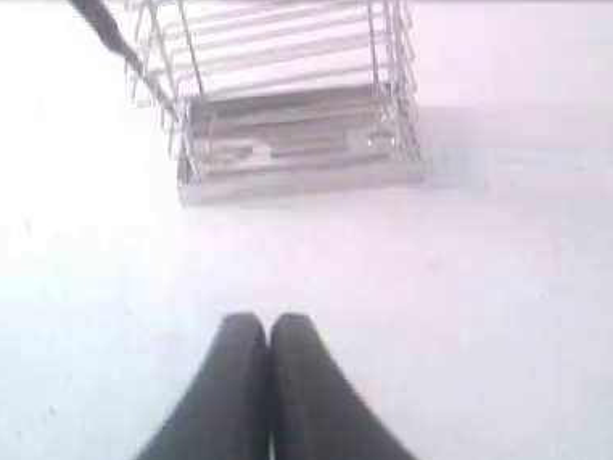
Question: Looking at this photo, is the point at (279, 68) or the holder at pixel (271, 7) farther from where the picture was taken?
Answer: The more distant is the holder at pixel (271, 7).

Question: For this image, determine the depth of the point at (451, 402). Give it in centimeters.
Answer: 35.0 centimeters.

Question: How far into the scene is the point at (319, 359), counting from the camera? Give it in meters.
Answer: 0.099 meters or so.

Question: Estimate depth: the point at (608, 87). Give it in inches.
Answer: Approximately 22.9 inches.

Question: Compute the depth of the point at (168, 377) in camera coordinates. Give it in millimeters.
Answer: It's 368 millimeters away.

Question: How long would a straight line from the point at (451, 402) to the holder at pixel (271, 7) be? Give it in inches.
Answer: Looks like 19.9 inches.

